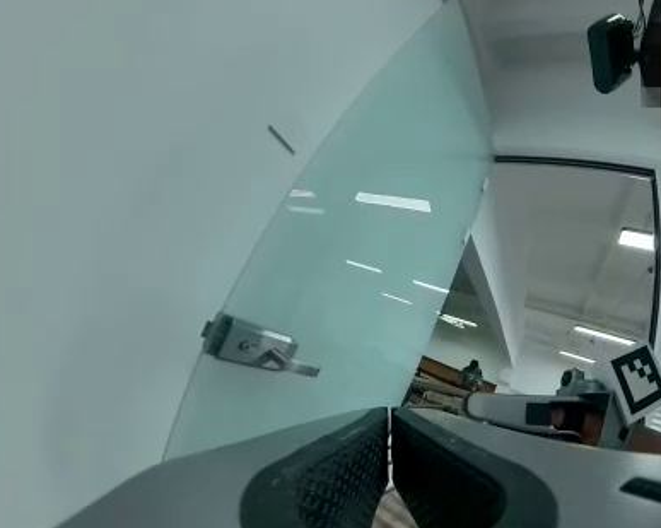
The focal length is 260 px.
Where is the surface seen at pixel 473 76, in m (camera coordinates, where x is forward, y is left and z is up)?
(0.986, -0.642, 0.941)

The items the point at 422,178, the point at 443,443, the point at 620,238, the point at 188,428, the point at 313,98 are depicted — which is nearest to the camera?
the point at 443,443

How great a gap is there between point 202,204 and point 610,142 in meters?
1.758

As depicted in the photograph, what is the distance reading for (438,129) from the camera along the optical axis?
88.1 centimetres

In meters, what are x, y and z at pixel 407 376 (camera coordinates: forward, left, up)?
(0.995, -0.314, -0.482)

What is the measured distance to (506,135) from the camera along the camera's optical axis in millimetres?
1222

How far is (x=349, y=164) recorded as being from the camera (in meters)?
0.636

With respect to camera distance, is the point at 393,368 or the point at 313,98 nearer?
the point at 313,98

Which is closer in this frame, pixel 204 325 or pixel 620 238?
pixel 204 325

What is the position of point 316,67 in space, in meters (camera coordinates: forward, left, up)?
(0.549, 0.051, 0.465)

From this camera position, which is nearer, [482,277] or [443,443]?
[443,443]

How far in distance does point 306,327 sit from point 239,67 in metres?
0.562

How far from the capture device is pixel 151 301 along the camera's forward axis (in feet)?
1.350

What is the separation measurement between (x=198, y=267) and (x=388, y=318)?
593 mm

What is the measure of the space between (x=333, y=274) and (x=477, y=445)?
582 mm

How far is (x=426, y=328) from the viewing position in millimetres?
1054

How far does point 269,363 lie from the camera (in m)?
0.506

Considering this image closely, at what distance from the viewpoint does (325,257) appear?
0.615 m

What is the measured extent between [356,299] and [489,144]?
1307mm

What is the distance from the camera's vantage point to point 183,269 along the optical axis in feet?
1.475

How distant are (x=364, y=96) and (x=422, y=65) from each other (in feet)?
1.152

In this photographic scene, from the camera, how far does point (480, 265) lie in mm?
2159

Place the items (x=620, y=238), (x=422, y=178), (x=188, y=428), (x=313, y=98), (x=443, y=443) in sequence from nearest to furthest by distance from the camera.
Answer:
1. (x=443, y=443)
2. (x=188, y=428)
3. (x=313, y=98)
4. (x=422, y=178)
5. (x=620, y=238)
